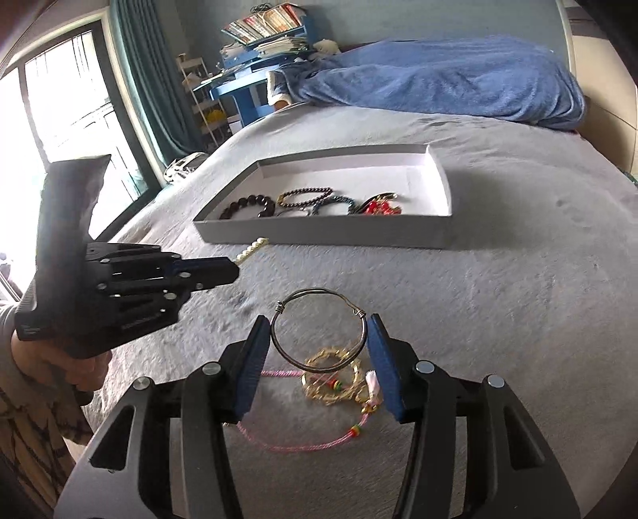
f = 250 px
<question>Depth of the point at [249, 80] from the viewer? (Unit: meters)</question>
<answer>Approximately 1.241 m</answer>
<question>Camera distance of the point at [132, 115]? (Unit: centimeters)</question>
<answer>Approximately 130.2 cm</answer>
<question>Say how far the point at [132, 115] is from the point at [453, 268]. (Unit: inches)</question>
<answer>Approximately 90.4 in</answer>
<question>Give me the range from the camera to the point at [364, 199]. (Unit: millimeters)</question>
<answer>Approximately 289 mm</answer>
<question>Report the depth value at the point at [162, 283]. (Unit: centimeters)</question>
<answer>Approximately 13.6 cm</answer>
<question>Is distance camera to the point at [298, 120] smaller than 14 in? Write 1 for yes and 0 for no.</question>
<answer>0</answer>
